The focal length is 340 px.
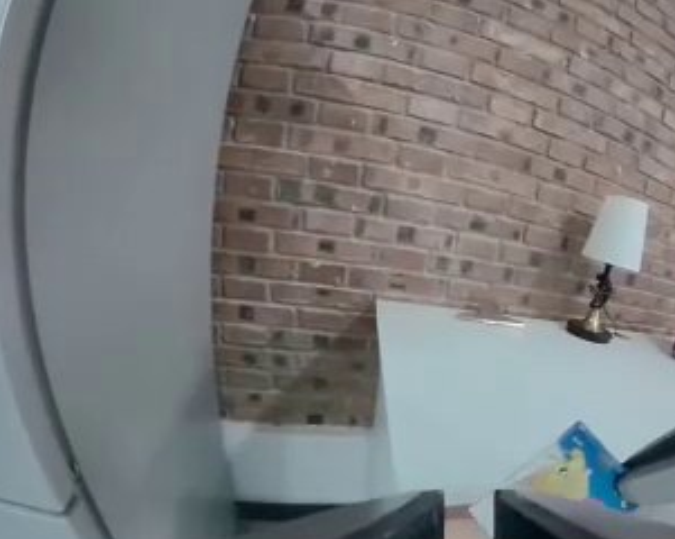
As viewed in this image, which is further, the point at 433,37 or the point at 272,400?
the point at 272,400

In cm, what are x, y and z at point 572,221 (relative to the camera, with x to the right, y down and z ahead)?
(61.8, -15.3, 76.0)

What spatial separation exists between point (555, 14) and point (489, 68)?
25.3cm

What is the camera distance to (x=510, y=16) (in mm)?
666

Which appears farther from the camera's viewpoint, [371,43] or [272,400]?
[272,400]

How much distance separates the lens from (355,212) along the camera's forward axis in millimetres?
798

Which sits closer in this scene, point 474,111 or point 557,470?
point 557,470

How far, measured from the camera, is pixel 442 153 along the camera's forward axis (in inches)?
29.73

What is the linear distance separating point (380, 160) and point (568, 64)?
556 mm

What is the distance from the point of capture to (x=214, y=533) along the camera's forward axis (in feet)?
2.365

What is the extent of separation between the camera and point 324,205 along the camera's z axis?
80.0 cm

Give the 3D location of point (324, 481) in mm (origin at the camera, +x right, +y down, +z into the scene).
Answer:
(-76, 626, 926)

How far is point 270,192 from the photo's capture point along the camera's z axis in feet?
2.624

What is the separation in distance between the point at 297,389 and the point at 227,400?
19.9 centimetres

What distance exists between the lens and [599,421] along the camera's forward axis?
364 millimetres

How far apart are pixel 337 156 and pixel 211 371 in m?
0.572

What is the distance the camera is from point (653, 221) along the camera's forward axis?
732 millimetres
